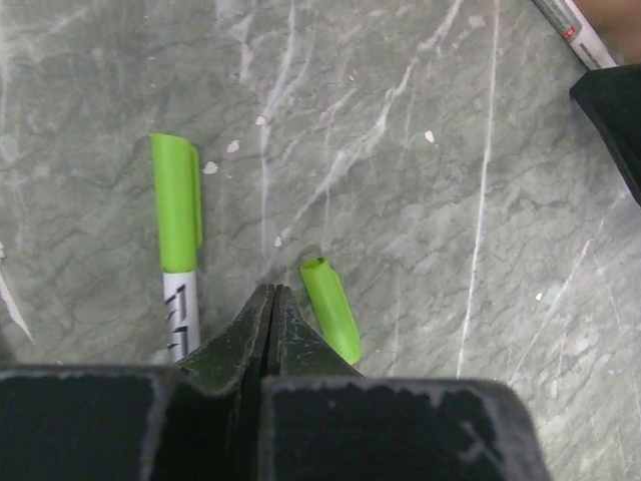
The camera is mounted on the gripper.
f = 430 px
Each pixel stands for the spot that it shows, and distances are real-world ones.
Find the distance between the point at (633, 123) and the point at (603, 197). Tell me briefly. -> About 6.0 cm apart.
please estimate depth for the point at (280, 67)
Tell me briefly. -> Somewhere near 15.0 cm.
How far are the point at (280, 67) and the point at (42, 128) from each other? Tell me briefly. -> My estimate is 7.8 cm.
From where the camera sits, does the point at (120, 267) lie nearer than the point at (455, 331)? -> yes
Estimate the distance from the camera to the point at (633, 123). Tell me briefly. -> I'd estimate 19.4 cm.
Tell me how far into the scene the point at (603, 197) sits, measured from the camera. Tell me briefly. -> About 24.4 cm.
